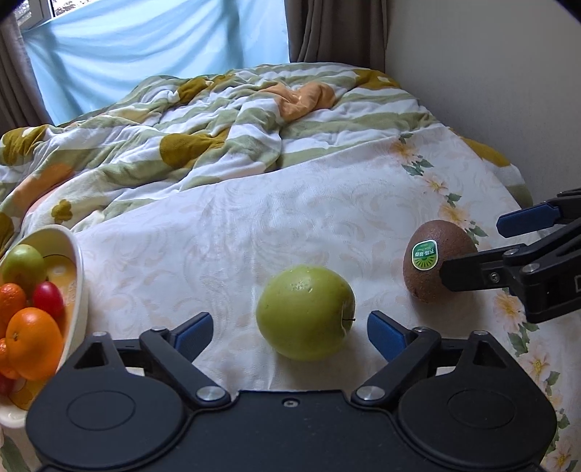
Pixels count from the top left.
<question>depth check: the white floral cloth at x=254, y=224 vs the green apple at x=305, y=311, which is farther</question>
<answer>the white floral cloth</answer>
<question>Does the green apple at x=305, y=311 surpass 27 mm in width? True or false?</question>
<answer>true</answer>
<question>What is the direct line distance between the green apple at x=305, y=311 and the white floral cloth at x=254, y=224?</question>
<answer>105 mm</answer>
